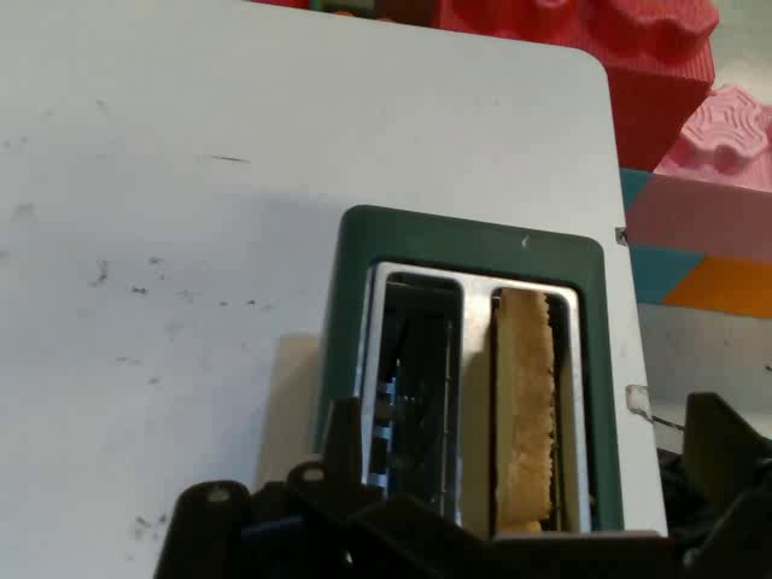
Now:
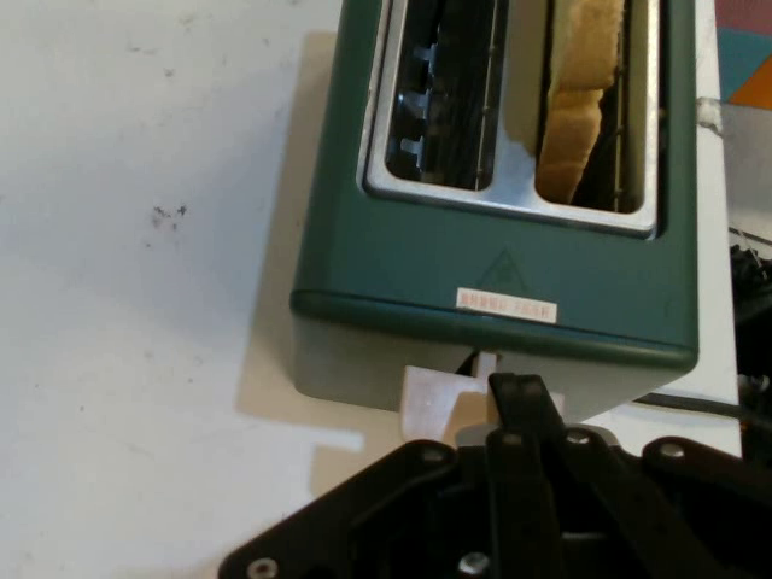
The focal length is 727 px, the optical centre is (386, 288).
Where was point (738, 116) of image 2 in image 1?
[671, 315]
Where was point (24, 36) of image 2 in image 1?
[20, 349]
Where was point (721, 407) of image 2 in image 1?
out of view
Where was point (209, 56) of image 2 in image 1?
[191, 361]
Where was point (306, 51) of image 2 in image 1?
[280, 352]
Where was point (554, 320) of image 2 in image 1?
out of view
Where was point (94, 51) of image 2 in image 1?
[85, 361]
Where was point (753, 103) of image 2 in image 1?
[683, 303]
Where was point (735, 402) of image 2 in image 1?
out of view
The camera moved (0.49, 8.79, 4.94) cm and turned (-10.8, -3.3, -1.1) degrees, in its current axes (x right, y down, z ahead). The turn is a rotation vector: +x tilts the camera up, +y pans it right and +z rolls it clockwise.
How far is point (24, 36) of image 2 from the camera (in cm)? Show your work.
In image 1: (20, 349)
Lens distortion: small
Without the rotation = (20, 349) rotated by (10.8, 3.3, 1.1) degrees = (70, 205)
Disparity in y = 205 - 36 = 169 px
Pixels from centre = 205 - 288 = -83 px
Depth = (focal length · move down - pixels from centre · move ahead) / disparity = (727 · 8.79 - (-83) · 4.94) / 169 = (6390.33 - (-410.02)) / 169 = 6800.35 / 169 = 40.2 cm
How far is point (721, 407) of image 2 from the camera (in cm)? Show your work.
In image 1: out of view, so can't triangulate
Depth by eye ≈ 37.5 cm
